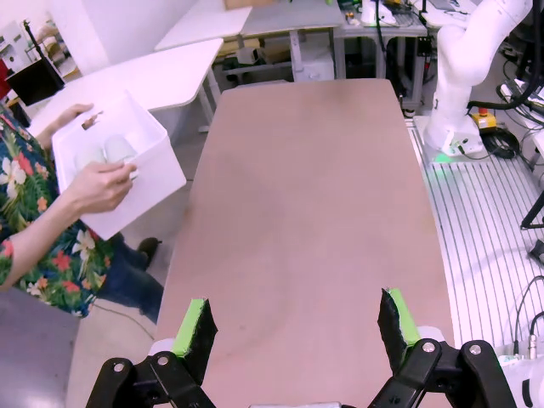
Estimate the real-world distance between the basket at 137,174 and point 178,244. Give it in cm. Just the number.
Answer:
23.2
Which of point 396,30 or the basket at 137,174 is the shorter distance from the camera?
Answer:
basket at 137,174
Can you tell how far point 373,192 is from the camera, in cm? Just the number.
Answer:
70.6
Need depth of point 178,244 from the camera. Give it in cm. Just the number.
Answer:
71.2
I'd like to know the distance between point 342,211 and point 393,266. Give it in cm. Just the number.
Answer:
17.6
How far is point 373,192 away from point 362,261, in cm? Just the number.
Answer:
18.3
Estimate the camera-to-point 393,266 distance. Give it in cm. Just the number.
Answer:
59.2
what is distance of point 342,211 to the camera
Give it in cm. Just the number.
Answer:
69.3
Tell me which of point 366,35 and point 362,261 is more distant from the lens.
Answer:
point 366,35
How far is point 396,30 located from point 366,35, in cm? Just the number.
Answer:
19.9
